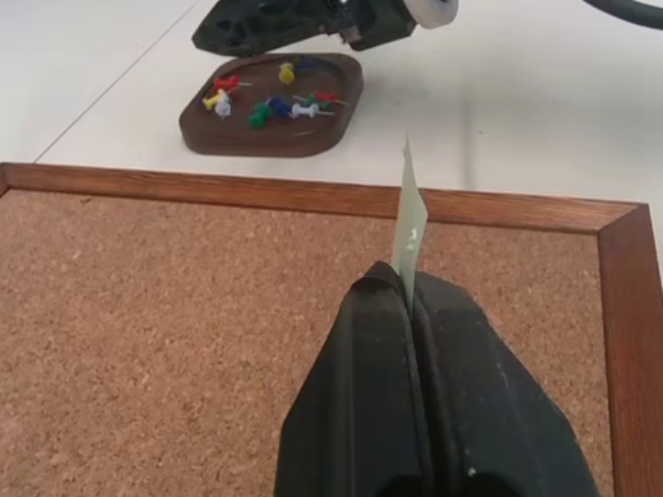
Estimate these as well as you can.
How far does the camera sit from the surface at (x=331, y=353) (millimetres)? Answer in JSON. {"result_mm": 75}
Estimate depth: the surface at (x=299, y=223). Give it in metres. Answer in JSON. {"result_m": 0.235}
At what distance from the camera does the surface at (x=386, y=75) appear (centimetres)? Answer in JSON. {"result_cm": 34.2}
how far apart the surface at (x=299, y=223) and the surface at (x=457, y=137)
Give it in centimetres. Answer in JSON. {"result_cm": 9.8}
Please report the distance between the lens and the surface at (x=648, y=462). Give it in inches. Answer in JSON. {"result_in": 5.7}
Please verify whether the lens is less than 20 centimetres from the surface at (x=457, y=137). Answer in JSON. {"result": false}
